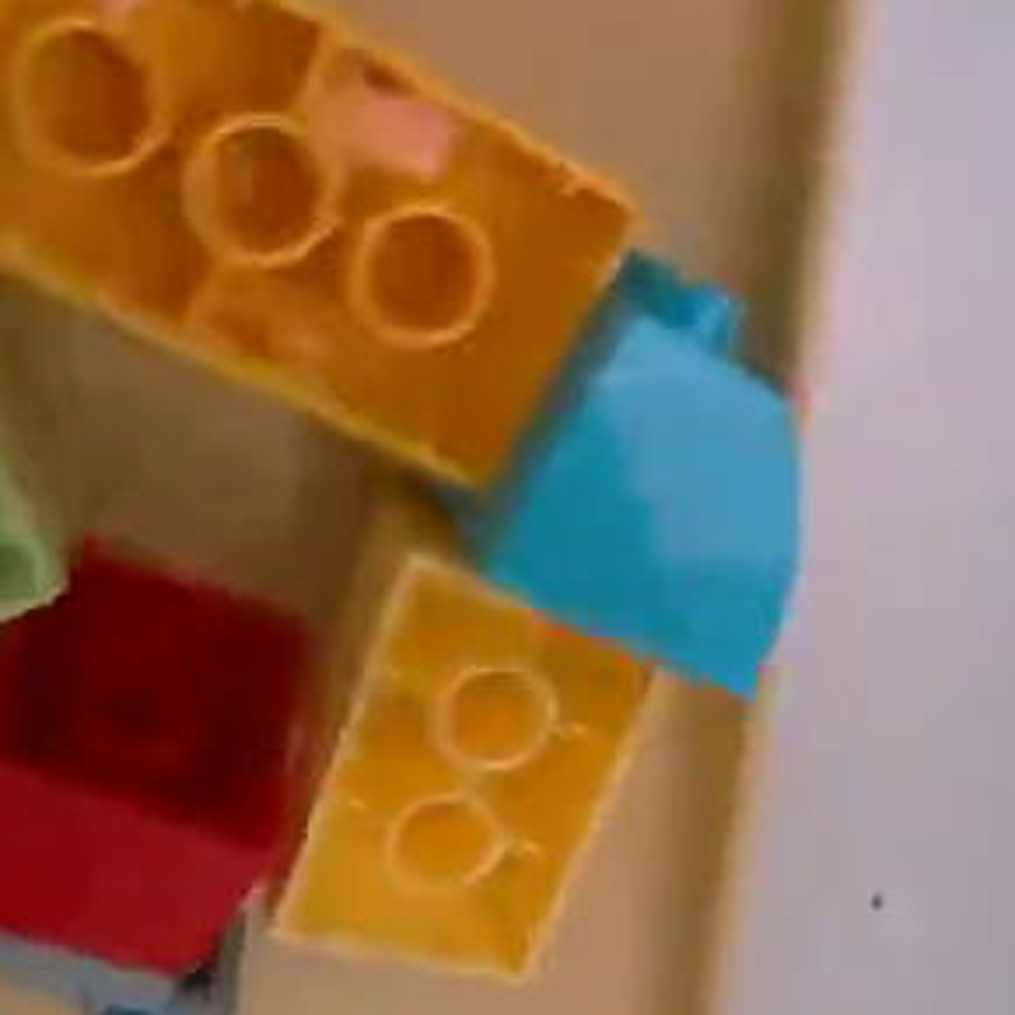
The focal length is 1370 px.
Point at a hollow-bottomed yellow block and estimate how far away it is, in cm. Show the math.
Position in the image: (99, 103)
Opposite edges: (147, 334), (312, 5)
Apparent span = √((312 − 147)² + (334 − 5)²) = 368 px
Real span ≈ 3.2 cm
Depth = focal length × real span / apparent span = 1370 × 3.2 / 368 = 11.9 cm
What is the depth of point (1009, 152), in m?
0.16
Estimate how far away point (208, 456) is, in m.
0.15
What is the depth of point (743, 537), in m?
0.14
